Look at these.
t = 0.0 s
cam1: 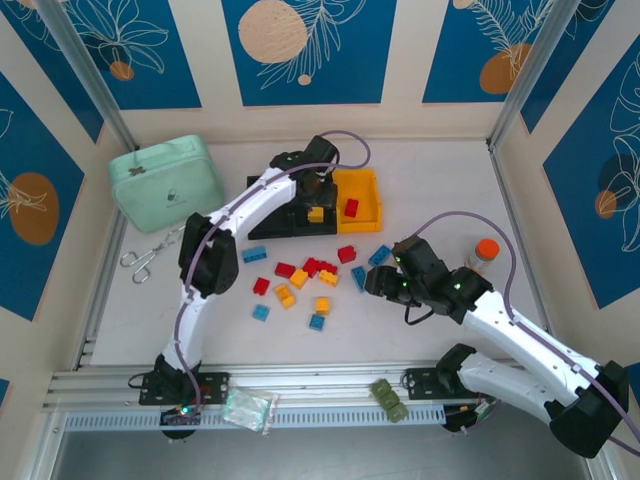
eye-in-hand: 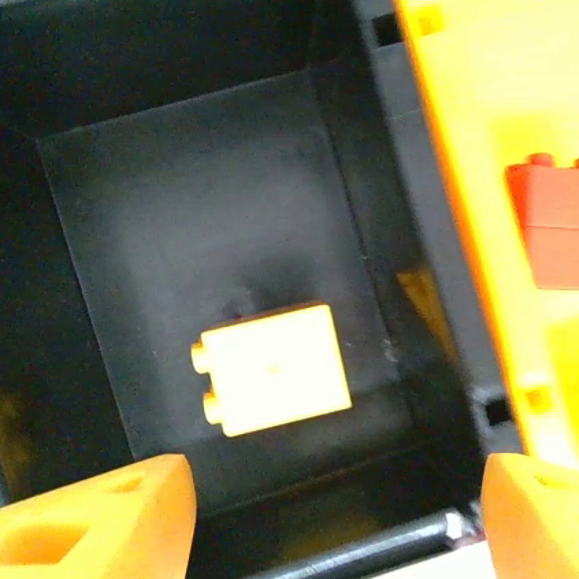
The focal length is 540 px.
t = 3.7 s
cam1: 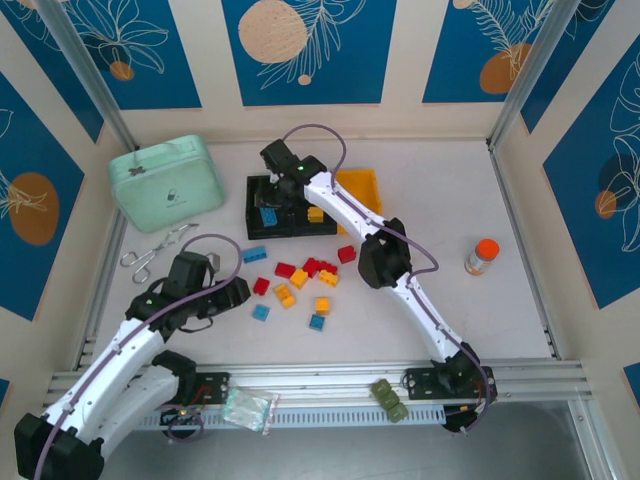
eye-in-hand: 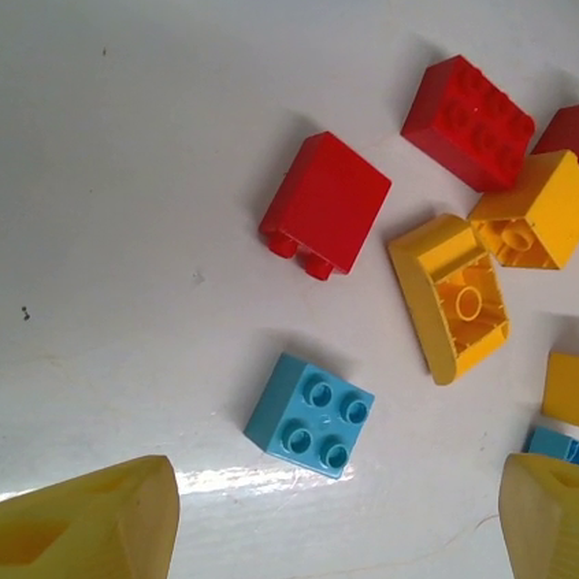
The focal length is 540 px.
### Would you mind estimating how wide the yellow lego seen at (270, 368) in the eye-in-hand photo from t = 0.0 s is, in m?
0.039 m

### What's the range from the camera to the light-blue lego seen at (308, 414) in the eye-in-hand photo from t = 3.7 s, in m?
0.177 m

